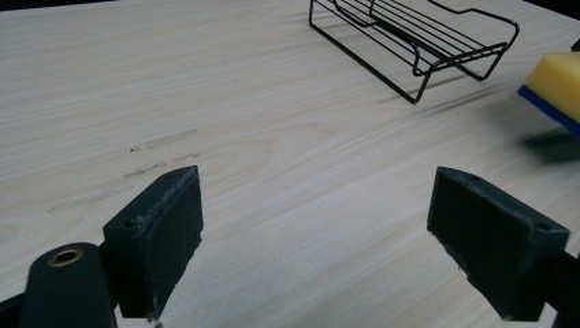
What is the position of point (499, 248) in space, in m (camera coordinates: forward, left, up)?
(0.072, -0.052, -0.021)

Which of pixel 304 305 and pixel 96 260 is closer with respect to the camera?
pixel 96 260

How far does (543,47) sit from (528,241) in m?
0.472

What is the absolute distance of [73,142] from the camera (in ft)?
0.742

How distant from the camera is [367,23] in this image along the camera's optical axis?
0.397m

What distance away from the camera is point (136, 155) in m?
0.222

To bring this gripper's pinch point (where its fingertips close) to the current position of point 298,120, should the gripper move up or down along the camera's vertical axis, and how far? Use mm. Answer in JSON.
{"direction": "up", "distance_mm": 45}

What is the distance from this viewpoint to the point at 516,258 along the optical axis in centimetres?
6.8

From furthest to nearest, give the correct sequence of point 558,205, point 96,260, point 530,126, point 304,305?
point 530,126 → point 558,205 → point 304,305 → point 96,260

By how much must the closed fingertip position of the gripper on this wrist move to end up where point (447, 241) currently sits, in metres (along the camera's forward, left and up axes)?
(-0.022, -0.039, -0.016)

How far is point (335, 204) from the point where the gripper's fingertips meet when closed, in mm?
95

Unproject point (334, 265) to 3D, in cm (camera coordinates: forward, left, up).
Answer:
(17.5, -2.6, -6.0)

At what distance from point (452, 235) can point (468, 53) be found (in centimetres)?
27.2

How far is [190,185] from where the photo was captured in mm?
92

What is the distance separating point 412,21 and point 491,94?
181 mm

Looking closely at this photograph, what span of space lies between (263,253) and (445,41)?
1.203ft

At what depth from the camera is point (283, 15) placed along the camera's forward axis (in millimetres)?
408

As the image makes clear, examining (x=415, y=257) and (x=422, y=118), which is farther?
(x=422, y=118)

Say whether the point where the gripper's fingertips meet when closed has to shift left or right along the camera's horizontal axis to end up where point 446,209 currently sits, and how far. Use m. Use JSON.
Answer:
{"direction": "right", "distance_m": 0.039}

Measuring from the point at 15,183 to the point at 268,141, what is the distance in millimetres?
176

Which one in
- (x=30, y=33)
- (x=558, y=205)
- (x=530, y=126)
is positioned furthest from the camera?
(x=30, y=33)

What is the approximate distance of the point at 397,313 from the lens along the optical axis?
159mm

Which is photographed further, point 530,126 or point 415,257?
point 530,126

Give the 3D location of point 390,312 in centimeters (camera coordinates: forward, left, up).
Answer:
(15.9, -5.4, -8.0)

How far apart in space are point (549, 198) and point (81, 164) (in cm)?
34.5

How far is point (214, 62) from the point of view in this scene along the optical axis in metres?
0.316

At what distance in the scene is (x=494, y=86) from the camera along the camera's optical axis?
1.053 ft
